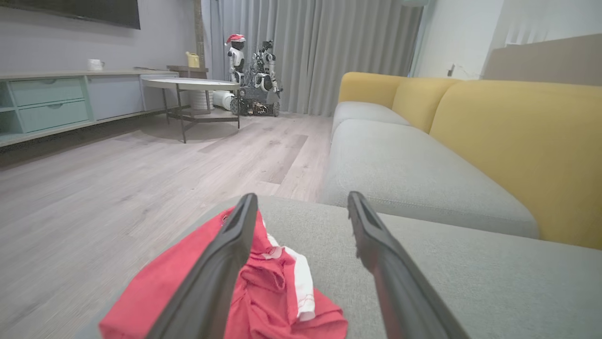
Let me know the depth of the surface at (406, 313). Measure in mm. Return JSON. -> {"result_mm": 57}
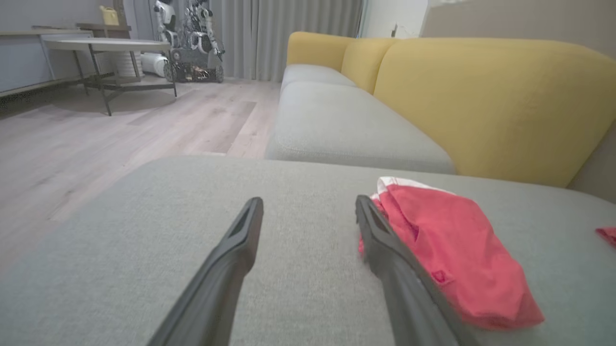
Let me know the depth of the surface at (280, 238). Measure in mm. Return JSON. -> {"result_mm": 279}
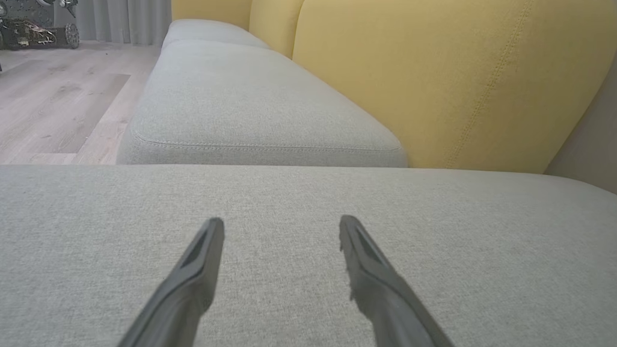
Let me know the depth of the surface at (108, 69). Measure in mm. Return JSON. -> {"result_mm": 2003}
